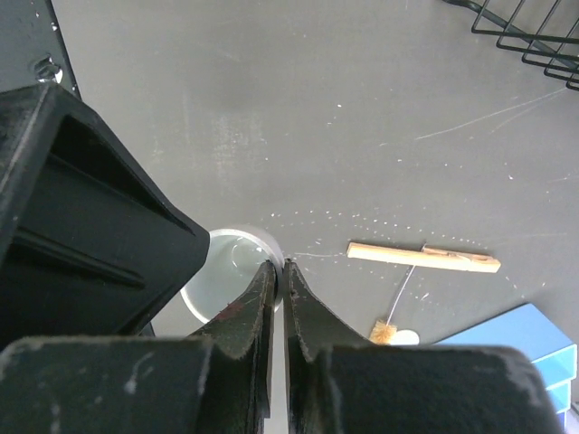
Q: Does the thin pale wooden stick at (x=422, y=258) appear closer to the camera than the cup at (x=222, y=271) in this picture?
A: nope
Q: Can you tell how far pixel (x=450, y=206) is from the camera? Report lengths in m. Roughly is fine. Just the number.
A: 0.36
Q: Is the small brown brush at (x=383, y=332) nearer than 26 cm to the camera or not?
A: nope
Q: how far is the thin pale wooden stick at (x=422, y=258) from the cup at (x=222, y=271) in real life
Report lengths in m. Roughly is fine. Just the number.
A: 0.26
